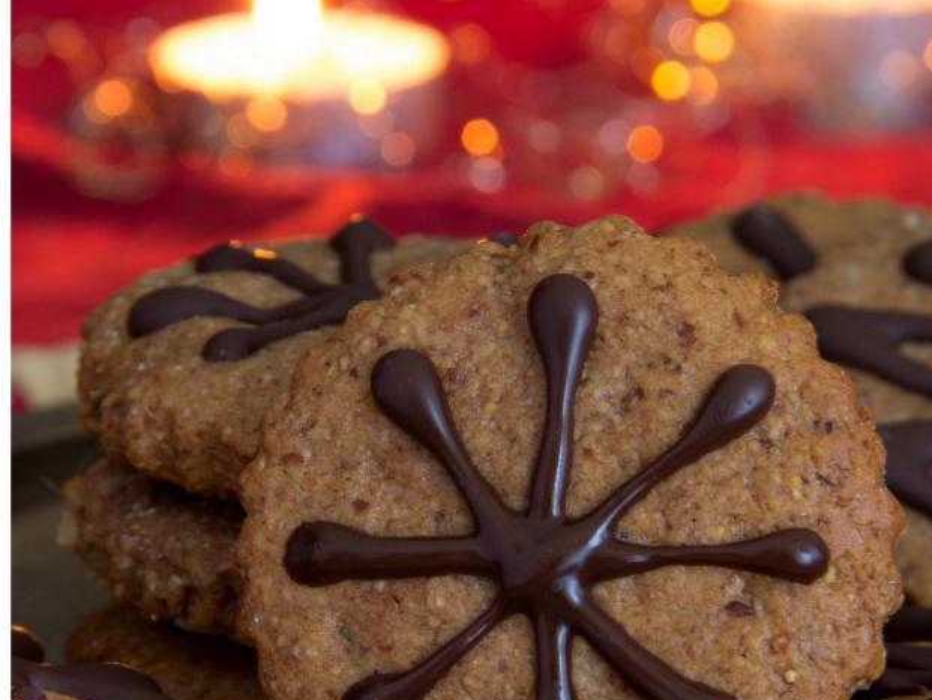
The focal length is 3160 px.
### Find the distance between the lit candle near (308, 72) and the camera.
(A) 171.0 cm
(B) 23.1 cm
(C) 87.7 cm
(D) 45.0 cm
(D)

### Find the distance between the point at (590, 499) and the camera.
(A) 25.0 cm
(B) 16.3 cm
(A)

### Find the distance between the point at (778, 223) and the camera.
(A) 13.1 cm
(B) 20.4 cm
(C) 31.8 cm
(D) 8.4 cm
(C)

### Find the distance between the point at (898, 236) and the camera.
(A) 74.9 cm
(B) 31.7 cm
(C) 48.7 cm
(B)

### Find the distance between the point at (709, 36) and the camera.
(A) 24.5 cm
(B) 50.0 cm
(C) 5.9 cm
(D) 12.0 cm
(B)

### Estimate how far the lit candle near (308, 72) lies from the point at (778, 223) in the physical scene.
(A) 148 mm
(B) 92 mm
(A)

